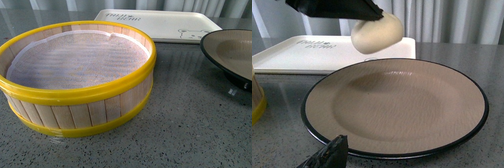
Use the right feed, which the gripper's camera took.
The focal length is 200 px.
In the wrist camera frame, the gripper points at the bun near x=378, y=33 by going up.
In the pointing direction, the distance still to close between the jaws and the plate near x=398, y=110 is 0.146 m.
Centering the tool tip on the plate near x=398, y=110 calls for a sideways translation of 0.021 m left.
